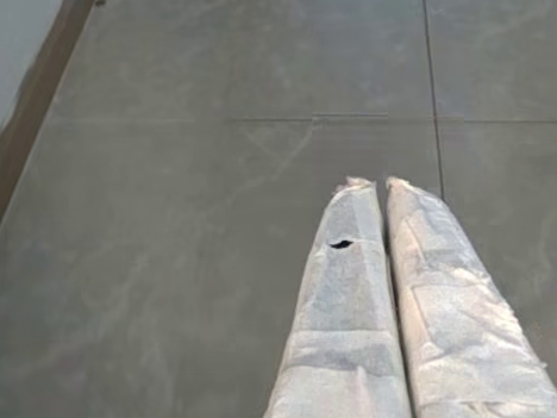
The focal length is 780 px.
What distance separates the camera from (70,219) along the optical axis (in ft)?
3.48

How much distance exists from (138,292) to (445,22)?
28.65 inches

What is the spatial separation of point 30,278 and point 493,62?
0.78 metres

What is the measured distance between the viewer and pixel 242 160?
1124mm

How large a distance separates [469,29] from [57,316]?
821 millimetres

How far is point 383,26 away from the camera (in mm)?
1336

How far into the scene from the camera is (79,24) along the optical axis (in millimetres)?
1366

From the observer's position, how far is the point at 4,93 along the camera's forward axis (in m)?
1.10

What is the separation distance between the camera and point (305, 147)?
113.2 cm

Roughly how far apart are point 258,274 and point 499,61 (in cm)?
57.2

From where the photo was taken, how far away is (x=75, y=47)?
4.413ft

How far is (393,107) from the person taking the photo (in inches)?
46.69

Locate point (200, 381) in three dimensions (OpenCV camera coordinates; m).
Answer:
(-0.087, 0.195, 0.868)

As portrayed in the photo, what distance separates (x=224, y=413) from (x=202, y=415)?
23 millimetres

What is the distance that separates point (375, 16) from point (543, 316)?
26.31 inches

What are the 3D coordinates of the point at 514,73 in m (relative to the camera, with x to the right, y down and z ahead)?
(0.375, -0.214, 1.225)

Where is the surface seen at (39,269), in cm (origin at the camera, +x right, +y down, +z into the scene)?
(-30.4, 7.9, 100.0)

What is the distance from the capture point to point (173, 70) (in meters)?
1.28
